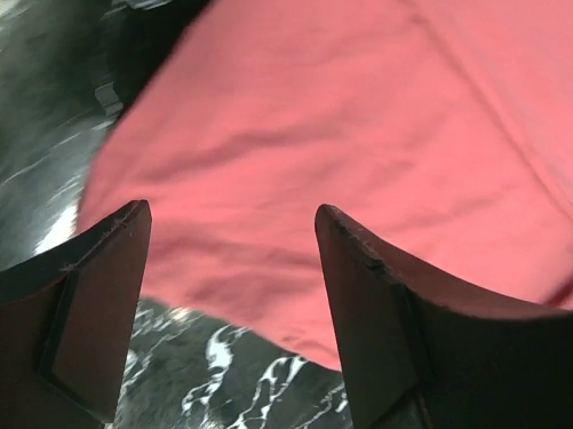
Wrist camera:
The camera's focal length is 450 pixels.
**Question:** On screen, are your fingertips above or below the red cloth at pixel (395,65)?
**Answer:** below

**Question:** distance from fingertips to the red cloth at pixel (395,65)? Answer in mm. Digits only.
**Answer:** 146

